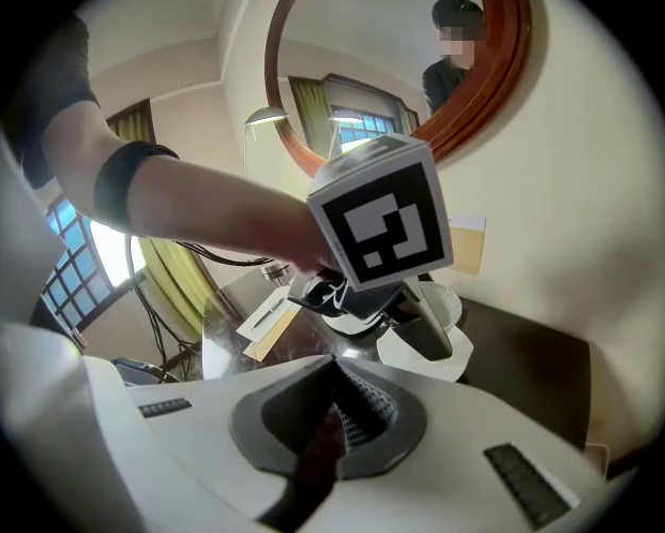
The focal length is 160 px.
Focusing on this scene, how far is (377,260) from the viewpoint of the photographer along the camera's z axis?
0.341ft

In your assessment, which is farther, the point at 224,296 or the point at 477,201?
the point at 224,296

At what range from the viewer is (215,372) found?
0.28 m

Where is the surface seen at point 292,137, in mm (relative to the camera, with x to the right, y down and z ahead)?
(-142, -463, 487)

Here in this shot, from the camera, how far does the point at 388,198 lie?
8.8 centimetres

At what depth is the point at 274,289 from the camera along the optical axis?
552 mm

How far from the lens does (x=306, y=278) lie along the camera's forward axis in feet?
0.53

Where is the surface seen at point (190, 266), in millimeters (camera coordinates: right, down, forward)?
(-1074, -9, 988)

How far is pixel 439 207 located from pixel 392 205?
2.9 cm

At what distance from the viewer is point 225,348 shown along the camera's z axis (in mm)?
352

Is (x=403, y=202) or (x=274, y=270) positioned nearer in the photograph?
(x=403, y=202)

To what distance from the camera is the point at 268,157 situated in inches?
29.02

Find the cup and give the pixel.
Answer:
[449, 307]

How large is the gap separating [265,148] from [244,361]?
3.125 feet

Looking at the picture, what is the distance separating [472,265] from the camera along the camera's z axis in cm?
26.4

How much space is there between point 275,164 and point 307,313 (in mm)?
738

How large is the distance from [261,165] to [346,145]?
2.437 ft

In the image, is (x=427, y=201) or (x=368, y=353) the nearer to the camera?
(x=427, y=201)

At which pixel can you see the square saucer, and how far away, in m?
(452,371), 0.173 m
